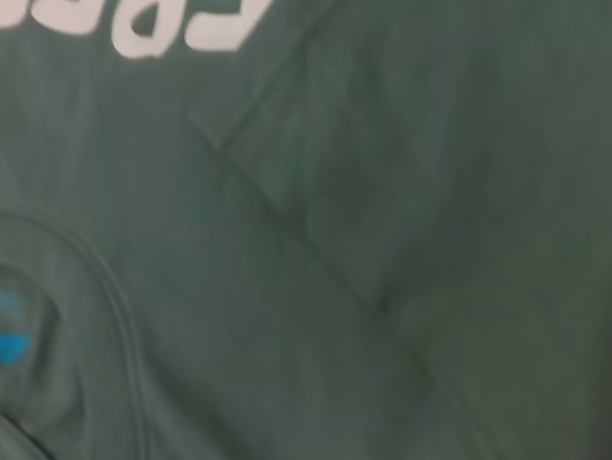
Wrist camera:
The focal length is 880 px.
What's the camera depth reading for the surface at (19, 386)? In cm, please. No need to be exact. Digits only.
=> 31
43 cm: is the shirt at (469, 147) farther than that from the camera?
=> No.
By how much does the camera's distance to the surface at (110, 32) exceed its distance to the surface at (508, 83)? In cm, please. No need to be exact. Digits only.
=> 8
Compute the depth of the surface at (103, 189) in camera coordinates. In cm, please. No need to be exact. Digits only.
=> 31
